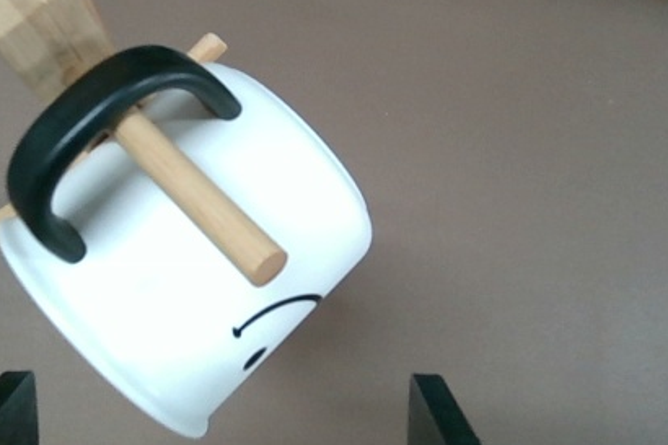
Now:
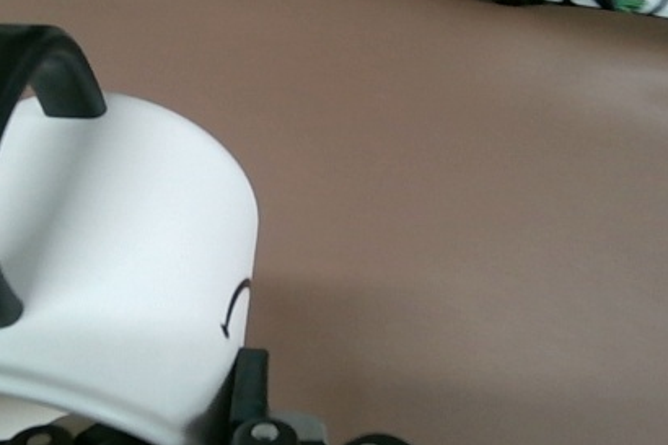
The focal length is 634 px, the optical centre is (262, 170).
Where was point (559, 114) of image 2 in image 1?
out of view
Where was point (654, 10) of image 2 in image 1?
out of view
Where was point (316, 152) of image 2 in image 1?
[538, 160]
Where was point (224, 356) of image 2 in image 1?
moved
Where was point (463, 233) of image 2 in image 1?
out of view
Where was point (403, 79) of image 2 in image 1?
[629, 83]
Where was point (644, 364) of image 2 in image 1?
out of view
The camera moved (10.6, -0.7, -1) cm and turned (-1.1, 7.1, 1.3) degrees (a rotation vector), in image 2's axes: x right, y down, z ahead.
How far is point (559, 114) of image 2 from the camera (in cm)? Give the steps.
In image 1: out of view, so can't triangulate
Depth ≈ 54.9 cm
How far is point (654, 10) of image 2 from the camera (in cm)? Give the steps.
In image 1: out of view, so can't triangulate
Depth ≈ 59.0 cm
